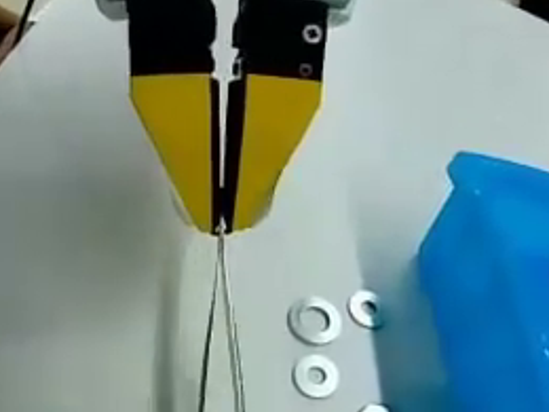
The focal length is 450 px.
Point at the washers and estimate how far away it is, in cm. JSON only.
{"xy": [317, 322], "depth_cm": 16.1}
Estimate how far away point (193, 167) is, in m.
0.115
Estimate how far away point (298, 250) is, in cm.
18.1
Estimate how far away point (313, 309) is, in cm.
16.5
